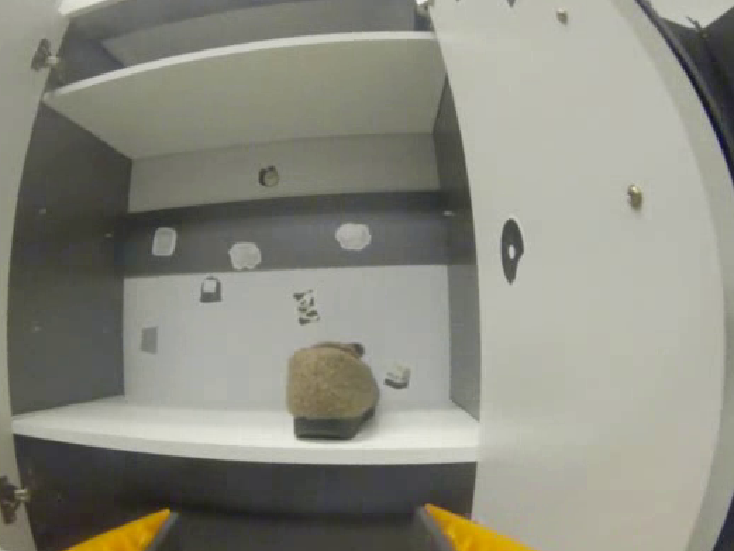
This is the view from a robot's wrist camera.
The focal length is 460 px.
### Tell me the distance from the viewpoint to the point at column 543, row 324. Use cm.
21.2 cm

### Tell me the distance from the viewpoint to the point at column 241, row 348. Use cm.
60.6 cm

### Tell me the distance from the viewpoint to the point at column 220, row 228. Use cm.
64.0 cm

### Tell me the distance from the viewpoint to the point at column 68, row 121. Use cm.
48.0 cm

